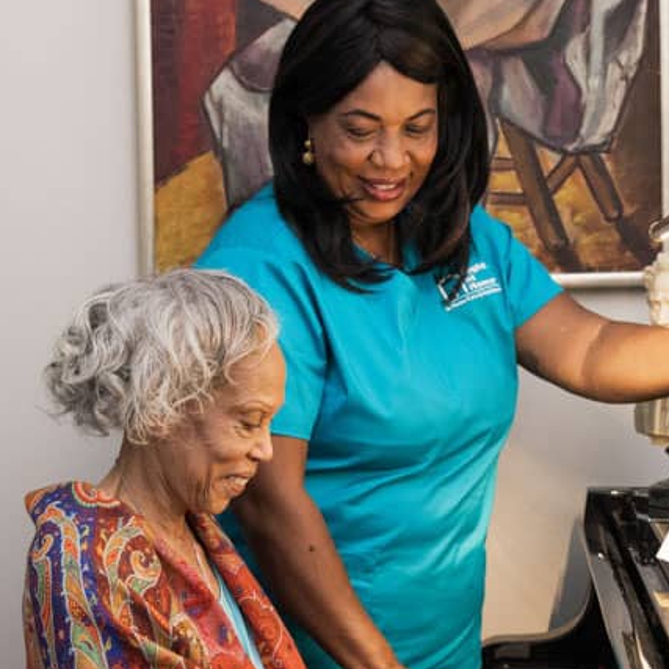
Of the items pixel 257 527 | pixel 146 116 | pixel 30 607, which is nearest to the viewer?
pixel 30 607

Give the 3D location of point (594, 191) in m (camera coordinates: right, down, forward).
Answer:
(0.42, -0.23, 2.92)

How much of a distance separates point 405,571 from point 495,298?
0.41 metres

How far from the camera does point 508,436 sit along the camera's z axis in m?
2.97

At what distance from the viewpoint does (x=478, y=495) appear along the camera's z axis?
98.6 inches

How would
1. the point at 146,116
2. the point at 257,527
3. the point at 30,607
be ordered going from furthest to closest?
1. the point at 146,116
2. the point at 257,527
3. the point at 30,607

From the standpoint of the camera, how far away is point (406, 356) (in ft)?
7.81

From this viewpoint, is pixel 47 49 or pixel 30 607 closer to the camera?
pixel 30 607

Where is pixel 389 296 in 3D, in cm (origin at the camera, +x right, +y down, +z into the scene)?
(7, -5, 240)

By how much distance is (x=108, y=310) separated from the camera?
198cm

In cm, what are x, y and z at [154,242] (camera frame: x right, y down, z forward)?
(-30, -15, 290)

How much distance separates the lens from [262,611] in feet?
6.95

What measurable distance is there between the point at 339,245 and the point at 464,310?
0.70 feet

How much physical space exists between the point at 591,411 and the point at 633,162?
41cm

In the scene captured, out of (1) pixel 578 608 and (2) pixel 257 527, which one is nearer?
(2) pixel 257 527

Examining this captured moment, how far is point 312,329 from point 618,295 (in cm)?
77

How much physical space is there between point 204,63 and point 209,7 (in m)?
0.09

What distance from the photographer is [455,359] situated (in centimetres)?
242

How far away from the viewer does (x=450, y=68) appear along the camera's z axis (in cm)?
243

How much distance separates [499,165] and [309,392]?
753 millimetres

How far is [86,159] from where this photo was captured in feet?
9.58

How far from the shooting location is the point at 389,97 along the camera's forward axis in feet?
7.79

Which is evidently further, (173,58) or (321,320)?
(173,58)
